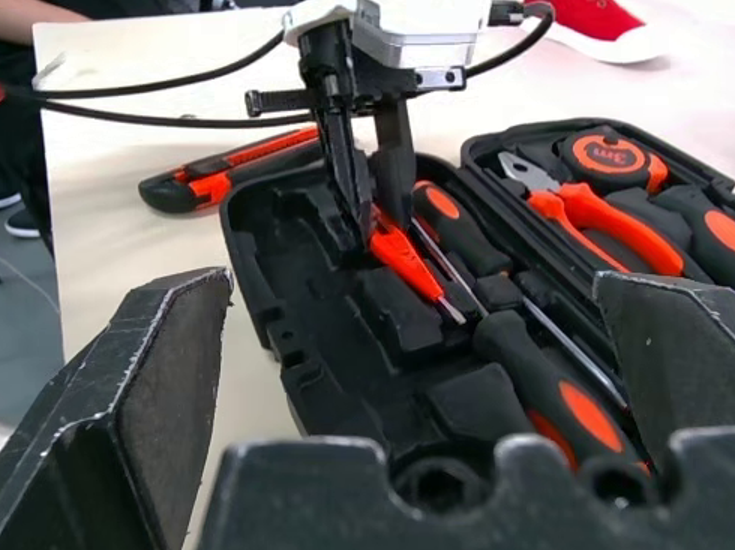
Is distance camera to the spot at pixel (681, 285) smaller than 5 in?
Yes.
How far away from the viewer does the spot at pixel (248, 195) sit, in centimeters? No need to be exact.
Depth: 32 cm.
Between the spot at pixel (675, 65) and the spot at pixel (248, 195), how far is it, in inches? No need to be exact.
My estimate is 21 in.
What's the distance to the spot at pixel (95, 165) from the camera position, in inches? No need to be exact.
I'd estimate 16 in.
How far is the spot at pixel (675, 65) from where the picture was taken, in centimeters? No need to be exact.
The camera is 62 cm from the spot at pixel (675, 65).
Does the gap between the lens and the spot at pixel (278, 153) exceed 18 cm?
Yes.
